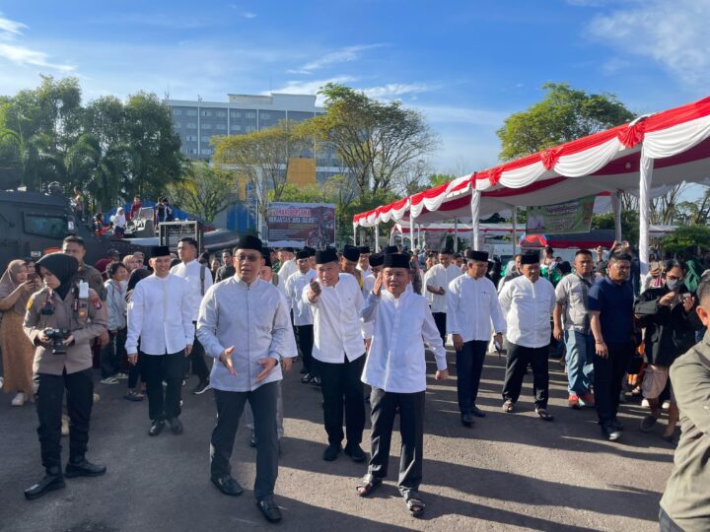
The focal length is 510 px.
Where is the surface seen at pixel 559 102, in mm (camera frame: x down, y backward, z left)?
(-10244, -31734, -12843)

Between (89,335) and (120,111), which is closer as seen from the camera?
(89,335)

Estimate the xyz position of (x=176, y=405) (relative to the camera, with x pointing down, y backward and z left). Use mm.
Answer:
(1460, -5289, 1872)

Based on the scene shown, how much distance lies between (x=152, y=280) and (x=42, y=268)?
4.25ft

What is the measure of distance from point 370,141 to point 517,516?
36.0m

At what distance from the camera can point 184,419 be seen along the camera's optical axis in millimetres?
5711

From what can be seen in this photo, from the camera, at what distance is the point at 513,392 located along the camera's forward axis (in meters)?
6.05

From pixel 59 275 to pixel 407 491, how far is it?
10.6 feet

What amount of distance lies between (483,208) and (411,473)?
36.2 feet

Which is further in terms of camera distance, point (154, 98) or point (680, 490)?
point (154, 98)

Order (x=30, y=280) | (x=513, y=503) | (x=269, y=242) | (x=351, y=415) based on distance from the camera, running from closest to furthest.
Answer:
1. (x=513, y=503)
2. (x=351, y=415)
3. (x=30, y=280)
4. (x=269, y=242)

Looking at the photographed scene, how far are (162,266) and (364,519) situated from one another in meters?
3.24

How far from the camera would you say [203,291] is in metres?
7.09

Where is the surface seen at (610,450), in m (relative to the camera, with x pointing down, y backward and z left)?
(1.79, -4.91, -2.48)

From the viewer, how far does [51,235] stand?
993 cm

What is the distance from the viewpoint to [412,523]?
3535 mm

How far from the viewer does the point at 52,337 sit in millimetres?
3861

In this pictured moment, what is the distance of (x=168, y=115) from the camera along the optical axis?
106 feet

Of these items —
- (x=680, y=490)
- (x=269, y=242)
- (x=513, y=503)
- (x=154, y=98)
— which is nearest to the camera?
(x=680, y=490)

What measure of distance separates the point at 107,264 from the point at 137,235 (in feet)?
24.2

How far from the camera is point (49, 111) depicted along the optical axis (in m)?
28.7

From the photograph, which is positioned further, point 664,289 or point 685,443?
point 664,289

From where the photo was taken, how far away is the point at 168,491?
4.00 meters
